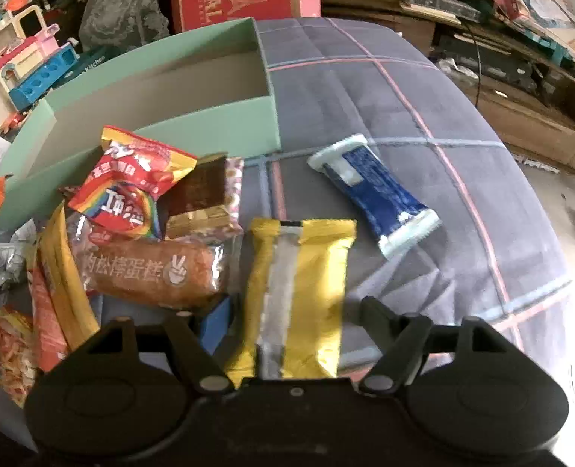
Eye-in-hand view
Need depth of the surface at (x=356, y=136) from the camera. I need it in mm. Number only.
215
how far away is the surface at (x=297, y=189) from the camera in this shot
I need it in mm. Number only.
210
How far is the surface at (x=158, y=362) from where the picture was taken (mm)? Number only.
140
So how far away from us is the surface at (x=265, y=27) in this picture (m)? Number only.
0.41
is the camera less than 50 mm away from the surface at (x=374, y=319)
No
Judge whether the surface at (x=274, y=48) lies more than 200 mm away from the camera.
Yes
